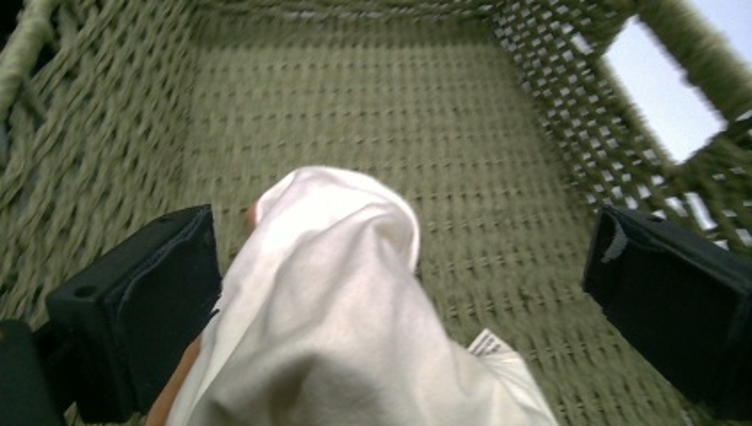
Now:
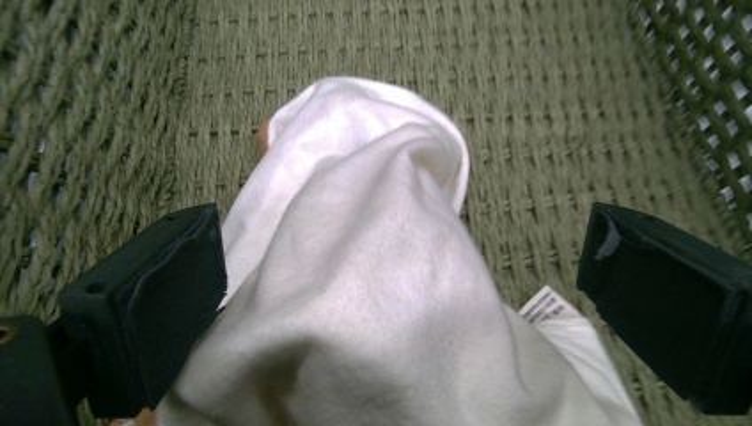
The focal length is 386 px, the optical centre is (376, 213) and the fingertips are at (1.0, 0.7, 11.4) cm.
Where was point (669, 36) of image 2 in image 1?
[560, 135]
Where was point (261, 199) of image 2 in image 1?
[253, 266]
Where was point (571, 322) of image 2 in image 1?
[506, 355]
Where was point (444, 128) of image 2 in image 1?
[399, 206]
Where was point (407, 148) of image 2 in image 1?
[371, 222]
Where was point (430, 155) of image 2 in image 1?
[389, 227]
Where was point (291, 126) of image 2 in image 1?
[276, 207]
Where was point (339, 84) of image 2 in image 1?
[314, 172]
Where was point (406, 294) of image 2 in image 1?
[377, 326]
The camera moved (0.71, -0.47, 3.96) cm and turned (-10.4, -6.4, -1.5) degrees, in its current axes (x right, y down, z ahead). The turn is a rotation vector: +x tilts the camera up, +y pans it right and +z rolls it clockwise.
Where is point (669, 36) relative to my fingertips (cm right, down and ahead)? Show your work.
Match in image 1: (560, 135)
Lens distortion: small
Without the rotation = (560, 135) rotated by (10.4, 6.4, 1.5) degrees = (632, 57)
Disparity in x = 632 - 669 = -37 px
Pixels from centre = 632 - 376 = 256 px
Depth = (focal length * move right - pixels from centre * move ahead) / disparity = (386 * 0.71 - 256 * 3.96) / (-37) = (274.06 - 1013.76) / (-37) = -739.7 / (-37) = 20.0 cm
Right of the camera ≈ 15.4 cm
Down from the camera ≈ -9.2 cm
Offset = (right, down, depth) - fingertips = (15.4, -9.2, 20.0) - (1.0, 0.7, 11.4) = (14.4, -9.9, 8.6) cm
Would the fingertips close on that exact spot? no
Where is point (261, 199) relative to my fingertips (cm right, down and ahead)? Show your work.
Match in image 1: (253, 266)
Lens distortion: small
Without the rotation = (253, 266) rotated by (10.4, 6.4, 1.5) degrees = (299, 192)
Disparity in x = 299 - 261 = 38 px
Pixels from centre = 299 - 376 = -77 px
Depth = (focal length * move right - pixels from centre * move ahead) / disparity = (386 * 0.71 - (-77) * 3.96) / 38 = (274.06 - (-304.92)) / 38 = 578.98 / 38 = 15.2 cm
Right of the camera = (x - centre x) * depth / focal length = (261 - 376) * 15.2 / 386 = -4.5 cm
Down from the camera = (y - centre y) * depth / focal length = (199 - 213) * 15.2 / 386 = -0.6 cm
Offset = (right, down, depth) - fingertips = (-4.5, -0.6, 15.2) - (1.0, 0.7, 11.4) = (-5.5, -1.3, 3.8) cm
Would the fingertips close on that exact spot? no
